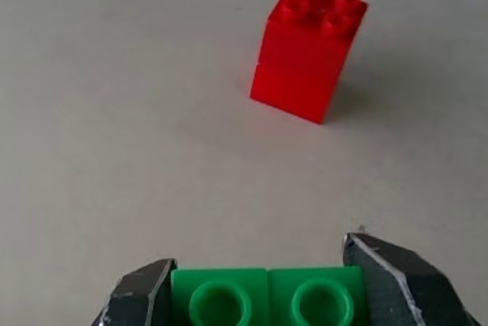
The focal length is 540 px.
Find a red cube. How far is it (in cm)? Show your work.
Location: (308, 53)
Opposite edges: (264, 30), (345, 61)
Size in the image = √((345 − 264)² + (61 − 30)²) = 87 px
Real size ≈ 3.1 cm
Depth = focal length × real size / size in the image = 540 × 3.1 / 87 = 19.2 cm
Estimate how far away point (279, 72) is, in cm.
20.1
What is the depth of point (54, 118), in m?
0.203
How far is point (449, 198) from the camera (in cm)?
19.8
